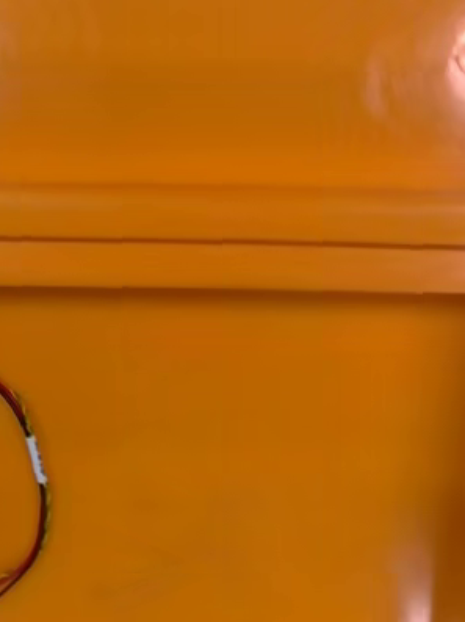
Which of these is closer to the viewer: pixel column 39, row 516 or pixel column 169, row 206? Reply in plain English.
Pixel column 169, row 206 is closer.
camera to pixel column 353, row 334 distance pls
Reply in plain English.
Somewhere near 29.0 cm.
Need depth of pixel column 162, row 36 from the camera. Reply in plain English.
Close to 26.2 cm.
